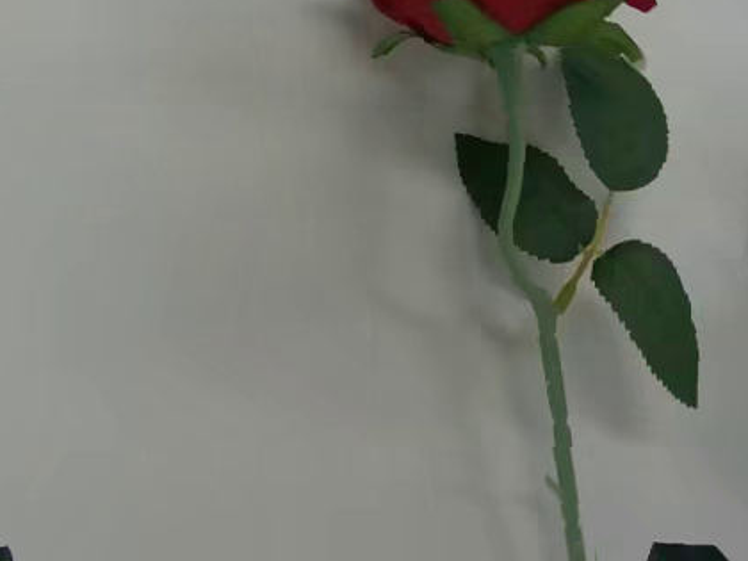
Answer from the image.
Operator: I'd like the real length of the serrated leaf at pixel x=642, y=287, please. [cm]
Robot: 4.6 centimetres.
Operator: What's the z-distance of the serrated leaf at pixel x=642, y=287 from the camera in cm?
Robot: 21.7 centimetres, roughly.
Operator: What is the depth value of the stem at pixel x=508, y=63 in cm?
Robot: I'd say 20.4 centimetres.
